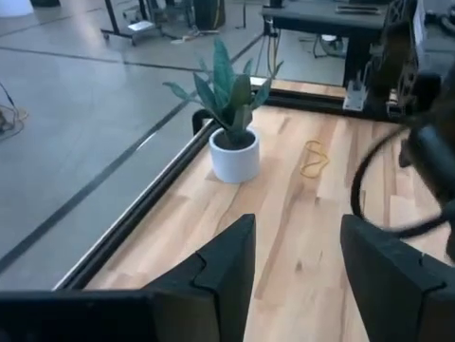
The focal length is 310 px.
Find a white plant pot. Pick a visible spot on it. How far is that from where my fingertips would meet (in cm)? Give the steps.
Where the fingertips would meet: pixel (300, 227), depth ≈ 11.0 cm
White plant pot: pixel (236, 164), depth ≈ 51.1 cm
Forward = object depth − fingertip depth = 51.1 − 11.0 = 40.1 cm
Right of the fingertips ≈ -6.9 cm
Down from the fingertips ≈ -3.4 cm
Distance = √(forward² + right² + down²) = √(40.1² + (-6.9)² + (-3.4)²) = 40.8 cm
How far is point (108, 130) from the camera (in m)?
2.174
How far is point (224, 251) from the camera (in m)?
0.075
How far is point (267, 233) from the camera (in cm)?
44.8
